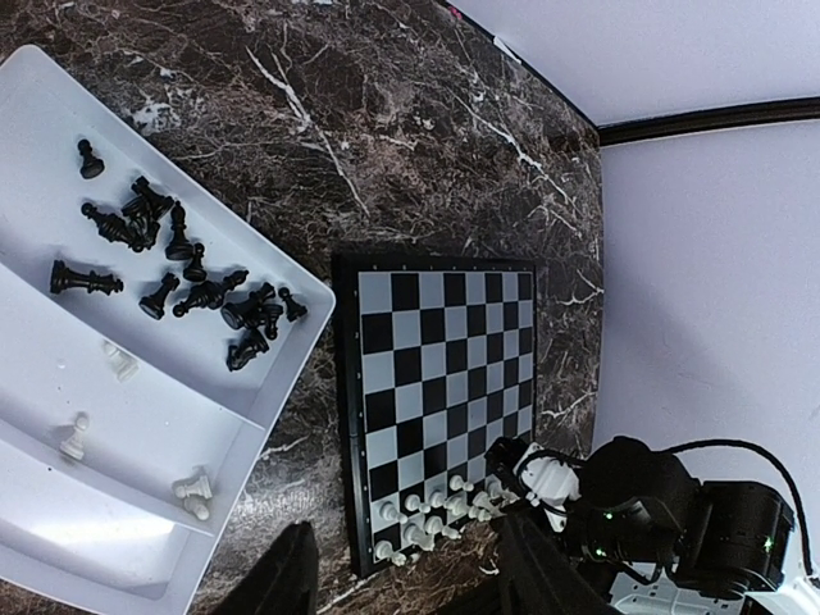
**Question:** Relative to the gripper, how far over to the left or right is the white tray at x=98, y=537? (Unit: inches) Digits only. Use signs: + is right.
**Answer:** -7.8

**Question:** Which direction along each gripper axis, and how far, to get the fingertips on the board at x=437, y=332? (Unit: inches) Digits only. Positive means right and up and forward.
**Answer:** [1.2, -3.6, 11.4]

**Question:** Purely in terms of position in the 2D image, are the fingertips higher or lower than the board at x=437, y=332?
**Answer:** Lower.

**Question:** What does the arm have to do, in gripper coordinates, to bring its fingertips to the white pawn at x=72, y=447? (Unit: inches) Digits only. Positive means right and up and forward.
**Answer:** [-7.6, -2.6, 3.3]

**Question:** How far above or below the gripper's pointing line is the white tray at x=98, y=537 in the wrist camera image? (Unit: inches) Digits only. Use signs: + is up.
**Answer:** -5.2

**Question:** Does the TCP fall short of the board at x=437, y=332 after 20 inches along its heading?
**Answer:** No.

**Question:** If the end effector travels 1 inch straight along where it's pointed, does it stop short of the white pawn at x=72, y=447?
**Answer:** Yes.

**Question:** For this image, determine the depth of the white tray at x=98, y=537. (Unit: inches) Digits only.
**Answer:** 8.3

